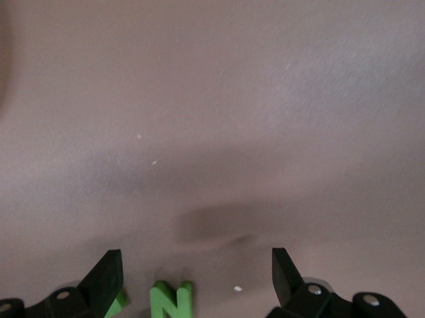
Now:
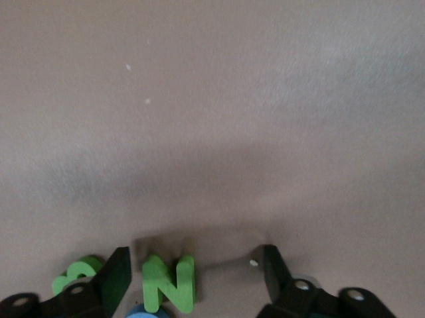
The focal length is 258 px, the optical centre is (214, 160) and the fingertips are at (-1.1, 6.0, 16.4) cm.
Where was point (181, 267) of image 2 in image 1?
[180, 291]
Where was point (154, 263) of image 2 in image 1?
[159, 288]
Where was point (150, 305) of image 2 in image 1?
out of view
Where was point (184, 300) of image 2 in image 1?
[183, 317]
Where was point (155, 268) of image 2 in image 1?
[160, 292]
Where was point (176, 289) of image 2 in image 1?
[176, 308]
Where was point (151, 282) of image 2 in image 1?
[157, 303]
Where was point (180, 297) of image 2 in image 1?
[180, 315]
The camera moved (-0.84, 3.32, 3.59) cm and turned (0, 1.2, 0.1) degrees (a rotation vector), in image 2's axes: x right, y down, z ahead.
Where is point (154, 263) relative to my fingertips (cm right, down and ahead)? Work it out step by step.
Same point in image 1: (159, 288)
Lens distortion: small
Without the rotation = (159, 288) rotated by (0, -1.2, -0.1) degrees = (154, 289)
Shift in y = 289 - 263 = 26 px
Pixels from centre = 289 - 160 = 129 px
Depth = (focal length * move down - pixels from centre * move ahead) / shift = (258 * 3.32 - 129 * 3.59) / 26 = (856.56 - 463.11) / 26 = 393.45 / 26 = 15.1 cm
Right of the camera = (x - centre x) * depth / focal length = (154 - 214) * 15.1 / 258 = -3.5 cm
Down from the camera = (y - centre y) * depth / focal length = (263 - 160) * 15.1 / 258 = 6.0 cm
Offset = (right, down, depth) - fingertips = (-3.5, 6.0, 15.1) - (-1.1, 6.0, 16.4) = (-2.4, 0.0, -1.3) cm
If I closed now, would that point be between the fingertips? maybe
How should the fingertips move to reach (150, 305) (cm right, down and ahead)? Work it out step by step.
Same point in image 1: out of view, so can't triangulate
Depth ~ 15.0 cm
Right of the camera ~ -3.7 cm
Down from the camera ~ 8.6 cm
Offset = (right, down, depth) - fingertips = (-3.7, 8.6, 15.0) - (-1.1, 6.0, 16.4) = (-2.6, 2.6, -1.4) cm
If I closed now, would that point be between the fingertips? no
